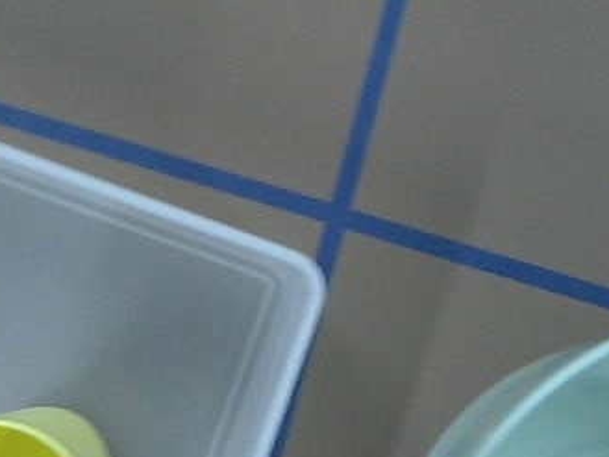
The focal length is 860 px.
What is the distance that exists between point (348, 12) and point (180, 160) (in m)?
0.107

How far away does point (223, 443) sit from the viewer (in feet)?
1.320

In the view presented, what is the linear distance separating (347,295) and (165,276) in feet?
0.278

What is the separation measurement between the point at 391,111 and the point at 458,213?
58 millimetres

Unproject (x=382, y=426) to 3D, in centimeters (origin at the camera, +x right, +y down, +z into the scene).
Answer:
(3.6, 9.2, 40.7)

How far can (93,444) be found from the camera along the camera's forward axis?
0.375 m

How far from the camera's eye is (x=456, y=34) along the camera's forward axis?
0.410 m

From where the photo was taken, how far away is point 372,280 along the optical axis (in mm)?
407

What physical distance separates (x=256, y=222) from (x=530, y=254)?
5.18 inches

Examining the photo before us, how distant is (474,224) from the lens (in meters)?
0.410

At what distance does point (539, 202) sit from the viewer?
16.18 inches

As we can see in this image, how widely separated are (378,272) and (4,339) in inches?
6.84

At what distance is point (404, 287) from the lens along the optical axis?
1.338 ft

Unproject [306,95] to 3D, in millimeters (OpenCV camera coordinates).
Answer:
(1, -63, 407)

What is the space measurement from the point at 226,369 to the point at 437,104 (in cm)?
16.0

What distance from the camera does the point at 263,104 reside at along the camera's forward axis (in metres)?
0.406

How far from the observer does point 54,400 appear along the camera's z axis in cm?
40.0

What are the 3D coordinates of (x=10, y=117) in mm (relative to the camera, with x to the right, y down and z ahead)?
(-136, -52, 401)
